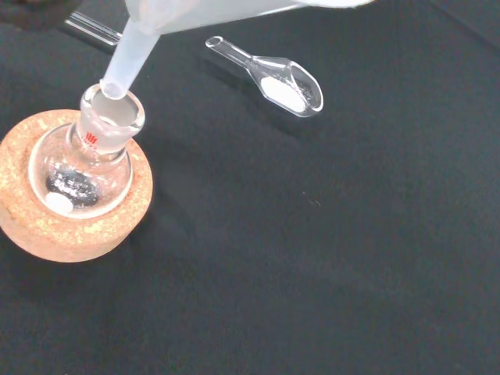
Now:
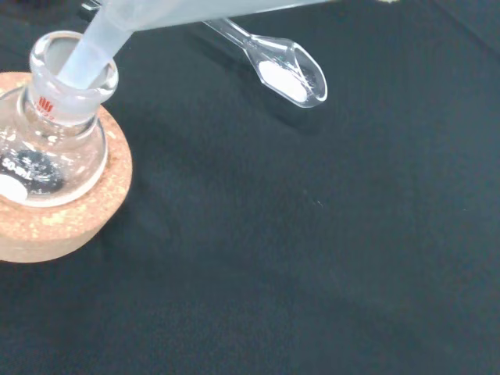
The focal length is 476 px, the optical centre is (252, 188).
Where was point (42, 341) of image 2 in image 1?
[87, 324]
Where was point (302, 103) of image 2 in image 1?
[301, 113]
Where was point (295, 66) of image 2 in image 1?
[292, 81]
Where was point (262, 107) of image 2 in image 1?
[265, 119]
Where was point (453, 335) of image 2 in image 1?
[442, 315]
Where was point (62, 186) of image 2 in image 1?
[99, 200]
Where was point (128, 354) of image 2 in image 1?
[155, 333]
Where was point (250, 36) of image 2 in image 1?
[251, 57]
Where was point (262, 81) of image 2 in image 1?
[264, 96]
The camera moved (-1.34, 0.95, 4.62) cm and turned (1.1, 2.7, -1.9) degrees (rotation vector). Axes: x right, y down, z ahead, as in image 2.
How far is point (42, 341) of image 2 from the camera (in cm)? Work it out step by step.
Match in image 1: (87, 324)
Lens distortion: small
Corrected for the turn = (87, 324) rotated by (-1.1, -2.7, 1.9) degrees = (56, 330)
Parallax in x = 56 - 42 = 14 px
Pixels from centre = 56 - 252 = -196 px
Depth = (focal length × move right - pixels from centre × move ahead) / parallax = (476 × (-1.34) - (-196) × 4.62) / 14 = (-637.84 - (-905.52)) / 14 = 267.68 / 14 = 19.1 cm
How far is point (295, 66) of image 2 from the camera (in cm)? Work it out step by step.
Match in image 1: (292, 81)
Lens distortion: small
Corrected for the turn = (292, 81) rotated by (-1.1, -2.7, 1.9) degrees = (273, 92)
Parallax in y = 92 - 66 = 26 px
Pixels from centre = 92 - 188 = -96 px
Depth = (focal length × move down - pixels from centre × move ahead) / parallax = (476 × 0.95 - (-96) × 4.62) / 26 = (452.2 - (-443.52)) / 26 = 895.72 / 26 = 34.5 cm
